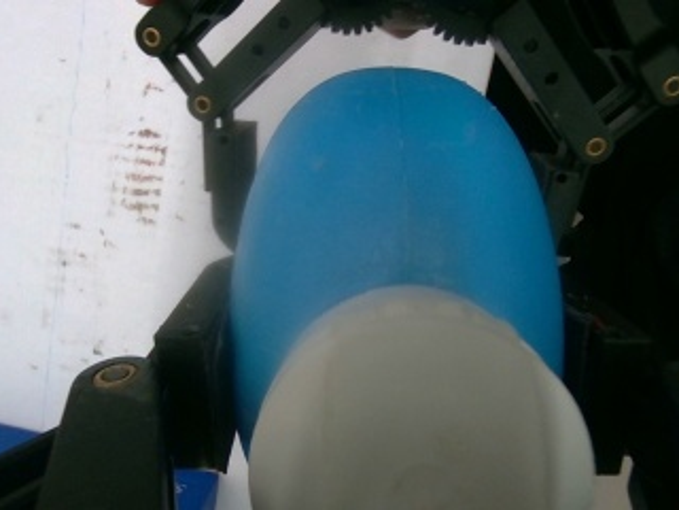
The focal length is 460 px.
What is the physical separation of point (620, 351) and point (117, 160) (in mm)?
365

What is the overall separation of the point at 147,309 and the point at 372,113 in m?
0.342

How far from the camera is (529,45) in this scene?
0.411 feet

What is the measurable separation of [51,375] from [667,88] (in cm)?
44.2

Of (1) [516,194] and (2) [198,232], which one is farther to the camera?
(2) [198,232]

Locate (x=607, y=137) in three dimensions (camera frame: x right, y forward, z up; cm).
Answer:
(7.7, 13.3, 3.4)

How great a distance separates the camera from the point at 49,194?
36.0 cm

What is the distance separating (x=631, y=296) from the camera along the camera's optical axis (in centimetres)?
42.5

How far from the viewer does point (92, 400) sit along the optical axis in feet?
0.206

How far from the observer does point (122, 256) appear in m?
0.363

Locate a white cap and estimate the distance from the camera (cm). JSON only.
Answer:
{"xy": [416, 415], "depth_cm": 5.1}

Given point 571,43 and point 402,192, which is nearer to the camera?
point 402,192

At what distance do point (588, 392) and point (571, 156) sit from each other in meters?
0.089

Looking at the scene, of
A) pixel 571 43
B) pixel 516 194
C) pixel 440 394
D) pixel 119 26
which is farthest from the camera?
pixel 119 26

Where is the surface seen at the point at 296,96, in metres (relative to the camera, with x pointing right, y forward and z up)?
(-0.032, 0.342, 0.118)

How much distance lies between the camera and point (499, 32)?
0.405ft

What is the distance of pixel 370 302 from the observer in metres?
0.060

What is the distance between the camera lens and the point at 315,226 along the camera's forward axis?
6.9cm
